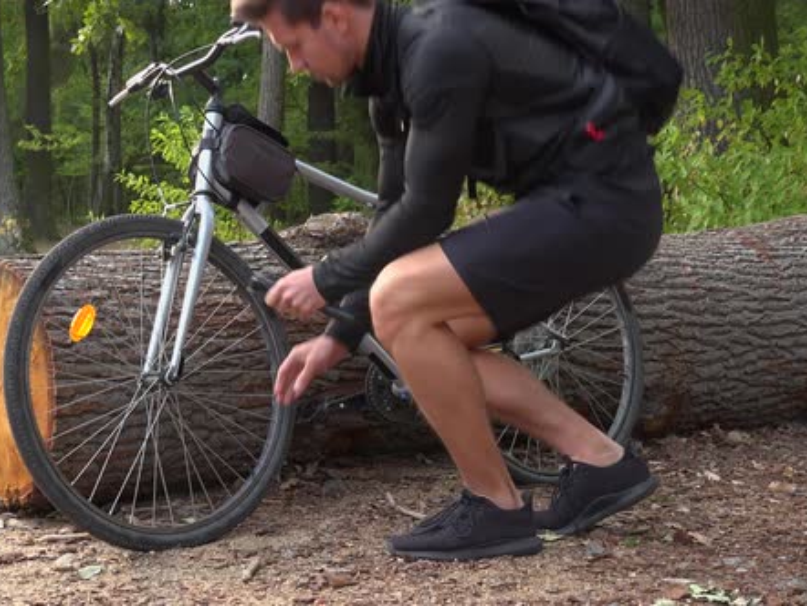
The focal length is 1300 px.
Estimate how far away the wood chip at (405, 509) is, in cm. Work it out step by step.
Opposite edges: (384, 494), (425, 518)
Real size ≈ 15.1 cm
Size in the image = √((425 - 384)² + (518 - 494)²) = 48 px
Depth = focal length × real size / size in the image = 1300 × 15.1 / 48 = 409.0 cm
